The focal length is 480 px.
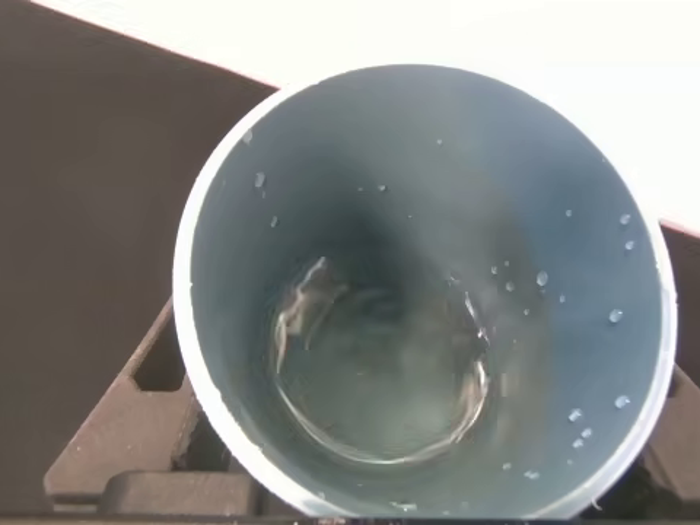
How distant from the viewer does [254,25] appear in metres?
0.455

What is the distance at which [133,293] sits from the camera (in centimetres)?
35.3

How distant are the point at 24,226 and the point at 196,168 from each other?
0.449 feet

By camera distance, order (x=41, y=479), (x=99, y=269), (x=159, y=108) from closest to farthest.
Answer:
(x=41, y=479) → (x=99, y=269) → (x=159, y=108)

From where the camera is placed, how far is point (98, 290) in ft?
1.149

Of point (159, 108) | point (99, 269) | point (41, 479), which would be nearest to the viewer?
point (41, 479)

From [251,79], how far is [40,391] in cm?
31.8

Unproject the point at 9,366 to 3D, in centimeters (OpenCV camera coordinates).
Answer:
(-23.2, 7.1, 32.0)

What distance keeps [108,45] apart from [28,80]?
0.077 meters

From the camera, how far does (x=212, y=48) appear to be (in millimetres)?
454

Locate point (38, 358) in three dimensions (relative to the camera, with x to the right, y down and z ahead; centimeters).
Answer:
(-21.5, 6.6, 32.6)

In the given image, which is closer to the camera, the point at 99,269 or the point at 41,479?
the point at 41,479

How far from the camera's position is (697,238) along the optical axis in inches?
18.21

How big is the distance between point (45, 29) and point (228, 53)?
17.0 cm

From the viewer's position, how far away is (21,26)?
44.1 cm

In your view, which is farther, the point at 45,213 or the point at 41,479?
the point at 45,213

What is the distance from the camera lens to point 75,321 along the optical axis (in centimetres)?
33.9

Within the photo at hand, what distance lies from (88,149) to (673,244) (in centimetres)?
54.3

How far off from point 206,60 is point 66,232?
0.687 ft

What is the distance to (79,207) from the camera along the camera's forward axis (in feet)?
1.229

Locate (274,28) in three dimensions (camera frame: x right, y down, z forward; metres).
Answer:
(-0.072, -0.225, 0.456)

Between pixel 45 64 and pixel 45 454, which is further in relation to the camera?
pixel 45 64

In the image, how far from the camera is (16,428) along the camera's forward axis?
0.306 meters
